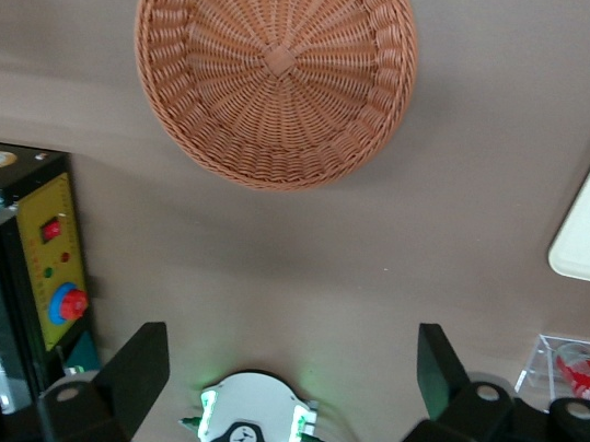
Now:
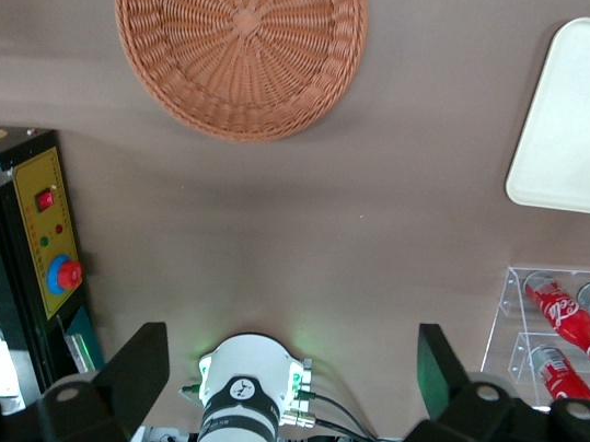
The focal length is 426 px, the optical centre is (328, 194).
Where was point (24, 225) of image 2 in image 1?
[26, 260]
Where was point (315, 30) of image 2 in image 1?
[355, 73]
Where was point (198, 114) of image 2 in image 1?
[218, 156]
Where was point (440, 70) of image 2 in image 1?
[491, 127]
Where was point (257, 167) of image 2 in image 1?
[278, 210]
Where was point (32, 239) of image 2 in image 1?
[34, 272]
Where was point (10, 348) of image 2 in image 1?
[8, 375]
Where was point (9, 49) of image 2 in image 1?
[23, 67]
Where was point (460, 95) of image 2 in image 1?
[509, 155]
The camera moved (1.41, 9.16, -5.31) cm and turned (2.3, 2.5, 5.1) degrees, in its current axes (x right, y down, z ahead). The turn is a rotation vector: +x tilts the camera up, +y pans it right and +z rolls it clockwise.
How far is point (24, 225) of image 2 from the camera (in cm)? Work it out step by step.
Match in image 1: (26, 260)
Lens distortion: small
Without the rotation = (26, 260) rotated by (-2.3, -2.5, -5.1) degrees = (3, 309)
Parallax in y = 309 - 225 = 84 px
Pixels from centre = 309 - 194 = 115 px
Depth = (focal length × move down - pixels from centre × move ahead) / parallax = (426 × 9.16 - 115 × (-5.31)) / 84 = (3902.16 - (-610.65)) / 84 = 4512.81 / 84 = 53.7 cm
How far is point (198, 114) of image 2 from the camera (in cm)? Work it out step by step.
Match in image 1: (218, 156)
Lens distortion: small
Without the rotation = (218, 156) rotated by (-2.3, -2.5, -5.1) degrees = (196, 184)
Parallax in y = 184 - 114 = 70 px
Pixels from centre = 184 - 194 = -10 px
Depth = (focal length × move down - pixels from centre × move ahead) / parallax = (426 × 9.16 - (-10) × (-5.31)) / 70 = (3902.16 - 53.1) / 70 = 3849.06 / 70 = 55.0 cm
